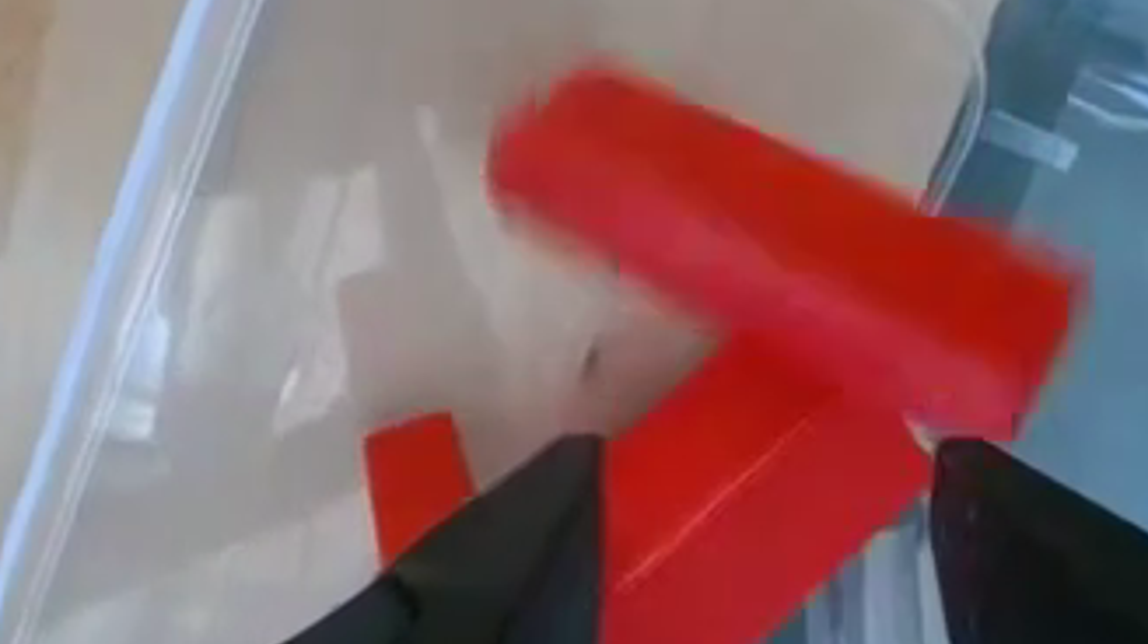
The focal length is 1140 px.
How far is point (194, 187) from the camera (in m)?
0.162
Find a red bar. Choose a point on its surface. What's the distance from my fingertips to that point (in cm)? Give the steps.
Where the fingertips would meet: at (788, 496), depth ≈ 11.0 cm
Red bar: at (764, 474), depth ≈ 17.3 cm
Forward = object depth - fingertip depth = 17.3 - 11.0 = 6.3 cm
Right of the fingertips ≈ 0.2 cm
Down from the fingertips ≈ 0.8 cm
Total distance = √(forward² + right² + down²) = √(6.3² + 0.2² + 0.8²) = 6.4 cm
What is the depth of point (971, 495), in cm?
9.5
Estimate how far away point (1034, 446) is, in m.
0.181
